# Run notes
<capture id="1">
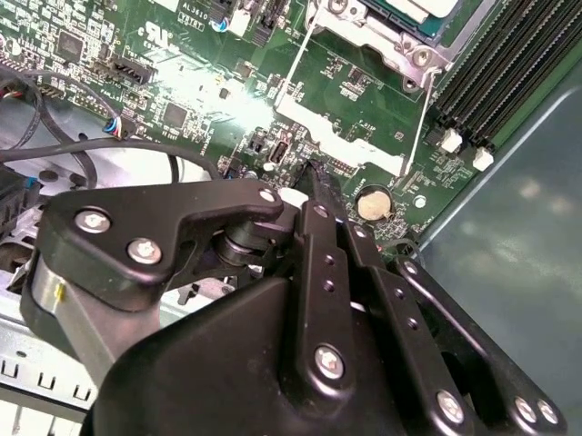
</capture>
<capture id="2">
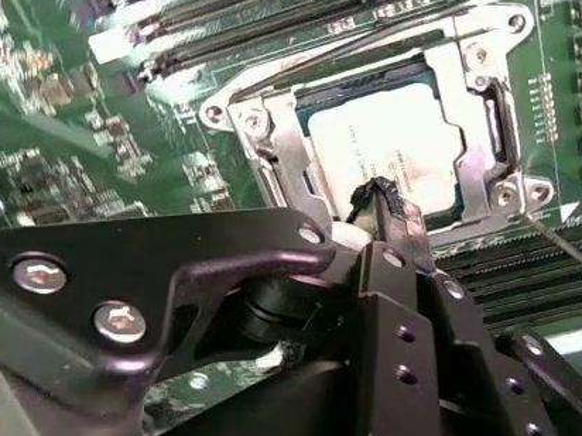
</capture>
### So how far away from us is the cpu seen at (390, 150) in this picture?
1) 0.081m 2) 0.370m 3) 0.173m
3

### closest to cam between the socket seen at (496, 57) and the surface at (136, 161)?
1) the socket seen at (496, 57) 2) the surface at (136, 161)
1

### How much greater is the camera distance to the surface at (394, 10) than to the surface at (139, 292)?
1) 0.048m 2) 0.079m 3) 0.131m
2

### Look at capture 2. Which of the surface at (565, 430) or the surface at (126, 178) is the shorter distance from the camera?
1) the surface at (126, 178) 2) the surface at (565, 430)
2

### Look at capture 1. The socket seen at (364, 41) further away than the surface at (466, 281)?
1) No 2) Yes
1

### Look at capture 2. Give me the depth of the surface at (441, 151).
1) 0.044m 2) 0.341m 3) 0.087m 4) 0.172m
4

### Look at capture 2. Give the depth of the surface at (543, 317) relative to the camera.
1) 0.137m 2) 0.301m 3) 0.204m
3

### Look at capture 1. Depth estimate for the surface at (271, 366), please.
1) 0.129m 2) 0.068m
2

